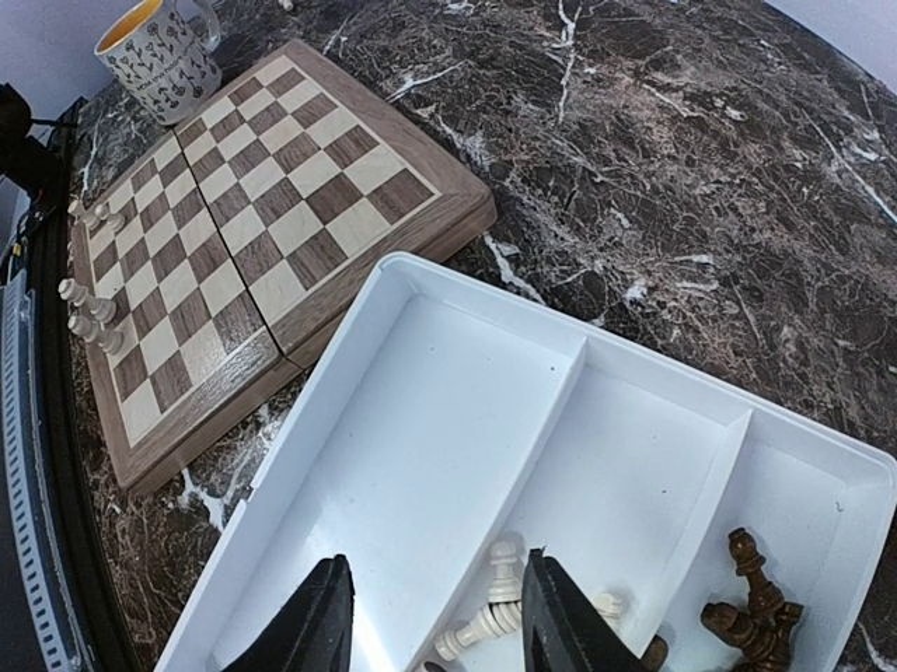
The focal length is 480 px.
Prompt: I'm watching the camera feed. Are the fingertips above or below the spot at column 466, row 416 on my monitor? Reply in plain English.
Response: In the image, the fingertips are below the spot at column 466, row 416.

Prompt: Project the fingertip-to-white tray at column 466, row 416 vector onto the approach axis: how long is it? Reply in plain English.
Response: 130mm forward.

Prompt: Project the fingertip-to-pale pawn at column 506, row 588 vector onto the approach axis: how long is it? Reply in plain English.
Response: 60mm forward.

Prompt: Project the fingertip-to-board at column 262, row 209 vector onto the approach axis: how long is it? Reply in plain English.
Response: 235mm forward.

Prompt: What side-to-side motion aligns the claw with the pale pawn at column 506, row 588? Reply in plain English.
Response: 30mm right.

